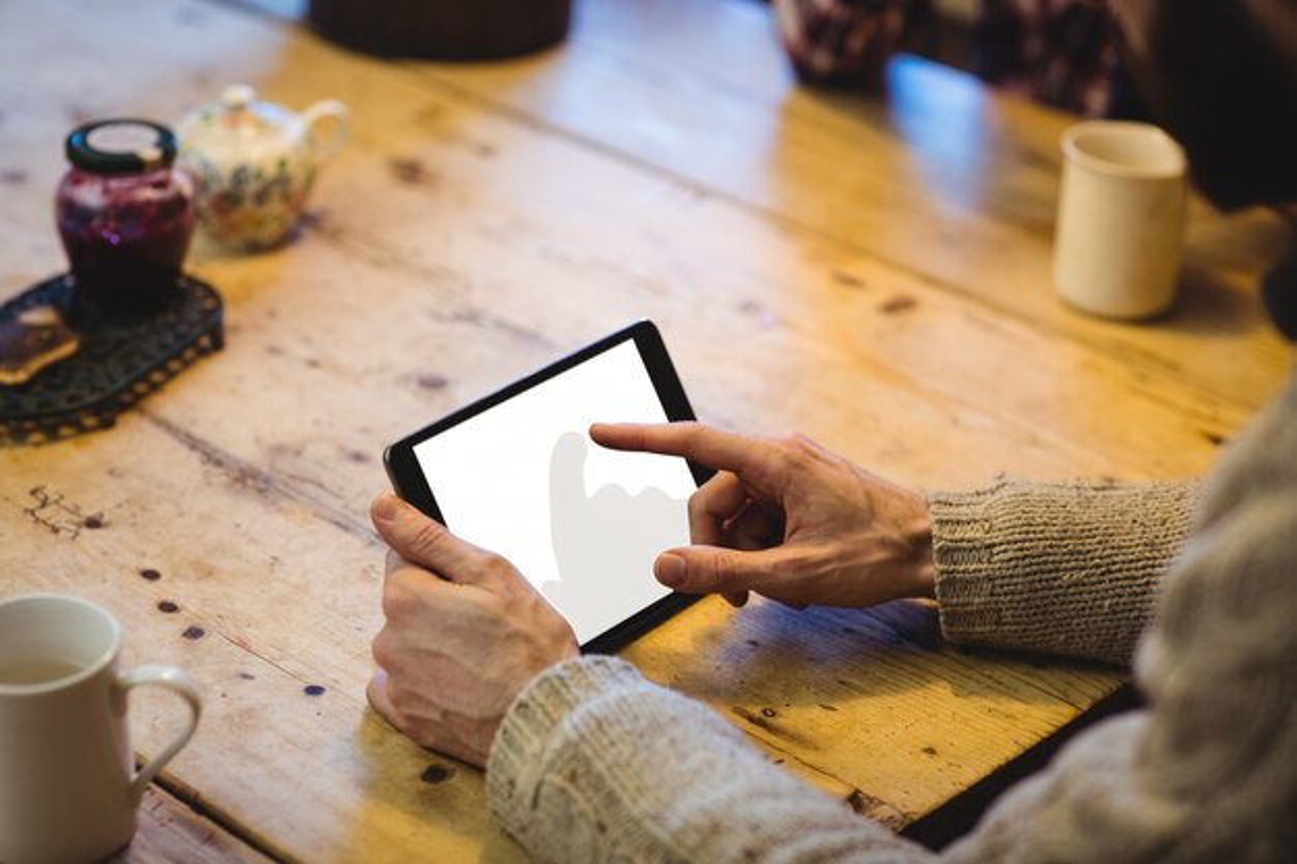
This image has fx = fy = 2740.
The true length of the cream colored cup at pixel 1119,218, not its pixel size, is 0.4 feet.
Judging by eye, the cream colored cup at pixel 1119,218 is 5.0 feet from the camera.
To fit around the cream colored cup at pixel 1119,218, the fingers should spread 0.2 feet.
The real width of the digital tablet at pixel 566,483 is roughly 0.4 feet.
The estimated distance from the teapot lid at pixel 239,117 to the digital tablet at pixel 566,483 is 1.3 feet.
At its longest, the teapot lid at pixel 239,117 measures roughly 0.2 feet.
The depth of the ceramic teapot at pixel 255,164 is 5.0 feet.
